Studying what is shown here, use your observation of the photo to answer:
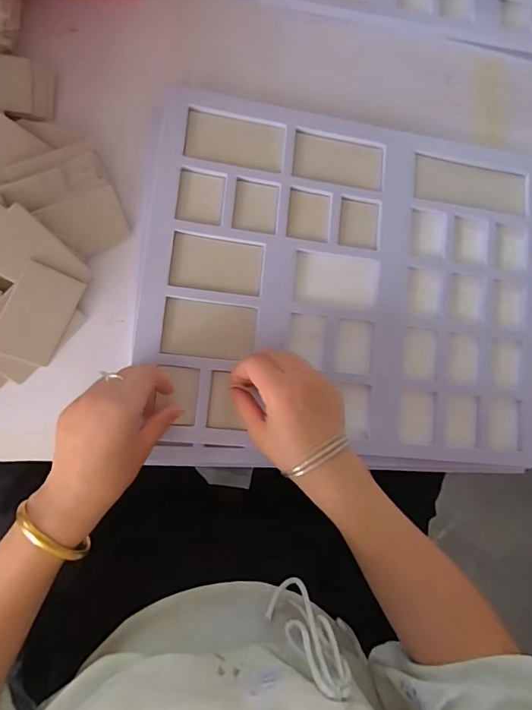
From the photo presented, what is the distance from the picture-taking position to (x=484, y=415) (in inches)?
19.06

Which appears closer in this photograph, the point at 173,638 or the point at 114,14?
the point at 173,638

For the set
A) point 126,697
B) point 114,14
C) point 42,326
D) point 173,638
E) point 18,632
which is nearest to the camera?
point 126,697

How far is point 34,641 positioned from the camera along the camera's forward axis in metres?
0.400

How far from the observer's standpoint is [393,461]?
46.5cm

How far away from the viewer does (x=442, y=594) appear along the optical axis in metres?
0.368

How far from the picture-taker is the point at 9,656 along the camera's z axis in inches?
13.05

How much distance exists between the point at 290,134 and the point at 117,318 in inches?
10.23

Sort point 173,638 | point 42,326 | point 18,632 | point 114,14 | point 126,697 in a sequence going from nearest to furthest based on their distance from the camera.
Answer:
point 126,697, point 18,632, point 173,638, point 42,326, point 114,14

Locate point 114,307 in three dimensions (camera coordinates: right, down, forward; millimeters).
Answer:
(-150, -47, 446)

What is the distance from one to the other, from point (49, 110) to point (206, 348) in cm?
28.4

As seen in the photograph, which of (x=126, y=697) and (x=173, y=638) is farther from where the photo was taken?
(x=173, y=638)

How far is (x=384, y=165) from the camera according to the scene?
480 mm

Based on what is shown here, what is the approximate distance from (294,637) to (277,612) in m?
0.051

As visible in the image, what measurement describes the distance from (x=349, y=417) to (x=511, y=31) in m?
0.463

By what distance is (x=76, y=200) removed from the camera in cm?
42.0

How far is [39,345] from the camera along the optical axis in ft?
1.388

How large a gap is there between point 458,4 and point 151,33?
336 millimetres

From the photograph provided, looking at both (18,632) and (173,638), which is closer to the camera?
(18,632)

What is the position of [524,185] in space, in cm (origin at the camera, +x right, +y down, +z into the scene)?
(29.3, -19.3, 51.1)

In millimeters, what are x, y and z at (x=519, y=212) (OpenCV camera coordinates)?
(288, -162, 511)

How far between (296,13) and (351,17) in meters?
0.060

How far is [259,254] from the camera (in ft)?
1.479
